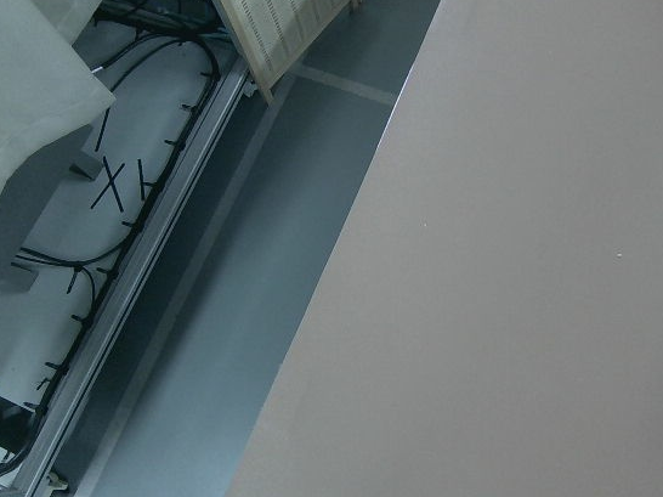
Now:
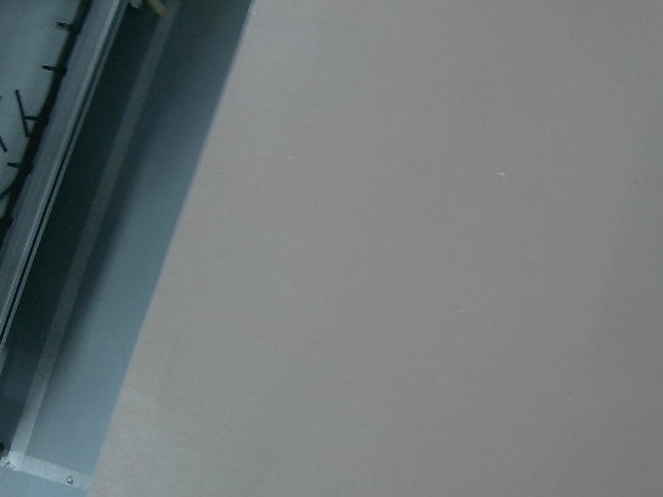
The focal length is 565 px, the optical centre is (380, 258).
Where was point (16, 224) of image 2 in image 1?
[121, 276]
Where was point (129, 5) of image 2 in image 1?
[243, 94]
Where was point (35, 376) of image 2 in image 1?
[111, 423]
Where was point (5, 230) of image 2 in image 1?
[111, 281]
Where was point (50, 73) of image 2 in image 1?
[170, 147]
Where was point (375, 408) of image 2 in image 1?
[491, 461]
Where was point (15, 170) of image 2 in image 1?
[127, 229]
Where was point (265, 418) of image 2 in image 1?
[386, 459]
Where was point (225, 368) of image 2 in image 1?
[353, 408]
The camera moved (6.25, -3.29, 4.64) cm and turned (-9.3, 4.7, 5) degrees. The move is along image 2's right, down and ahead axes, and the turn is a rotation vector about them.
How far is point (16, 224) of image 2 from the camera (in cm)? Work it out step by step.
Same point in image 1: (121, 276)
Lens distortion: small
Without the rotation = (121, 276) rotated by (9.3, -4.7, -5) degrees = (60, 209)
Parallax in x = 60 - 16 = 44 px
Pixels from centre = 60 - 380 = -320 px
Depth = (focal length * move right - pixels from centre * move ahead) / parallax = (565 * 6.25 - (-320) * 4.64) / 44 = (3531.25 - (-1484.8)) / 44 = 5016.05 / 44 = 114.0 cm
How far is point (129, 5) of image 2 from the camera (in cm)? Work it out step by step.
Same point in image 1: (243, 94)
Lens distortion: small
Without the rotation = (243, 94) rotated by (9.3, -4.7, -5) degrees = (163, -1)
Parallax in x = 163 - 129 = 34 px
Pixels from centre = 163 - 380 = -217 px
Depth = (focal length * move right - pixels from centre * move ahead) / parallax = (565 * 6.25 - (-217) * 4.64) / 34 = (3531.25 - (-1006.88)) / 34 = 4538.13 / 34 = 133.5 cm
